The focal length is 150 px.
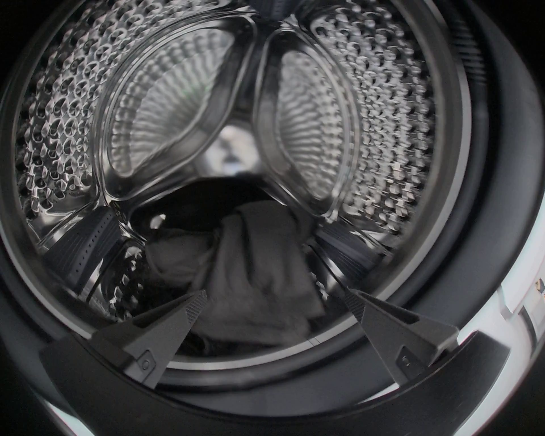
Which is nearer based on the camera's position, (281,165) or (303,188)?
(281,165)

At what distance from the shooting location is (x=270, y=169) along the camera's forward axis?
0.768 ft

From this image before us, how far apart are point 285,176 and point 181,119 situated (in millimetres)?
184

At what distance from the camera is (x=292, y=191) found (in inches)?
10.86

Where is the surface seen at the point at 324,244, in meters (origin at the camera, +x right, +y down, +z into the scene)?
(0.104, 0.053, 0.281)

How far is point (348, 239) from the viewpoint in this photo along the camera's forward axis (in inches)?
9.65

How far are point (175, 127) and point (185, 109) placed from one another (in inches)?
1.06

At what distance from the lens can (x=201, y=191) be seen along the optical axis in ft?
0.732

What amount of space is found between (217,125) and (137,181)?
15.7 cm

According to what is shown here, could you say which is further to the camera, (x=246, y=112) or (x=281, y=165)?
(x=281, y=165)

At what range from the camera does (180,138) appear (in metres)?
0.169

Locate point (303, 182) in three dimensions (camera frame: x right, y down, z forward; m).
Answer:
(0.063, -0.068, 0.281)

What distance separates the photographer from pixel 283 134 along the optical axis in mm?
213

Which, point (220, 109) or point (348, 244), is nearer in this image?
point (220, 109)

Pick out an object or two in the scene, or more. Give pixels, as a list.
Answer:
- clothes [256,272]
- drum [364,114]

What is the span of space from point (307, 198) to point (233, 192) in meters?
0.153

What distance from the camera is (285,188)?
10.47 inches

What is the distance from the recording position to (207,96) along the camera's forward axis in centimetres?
15.1
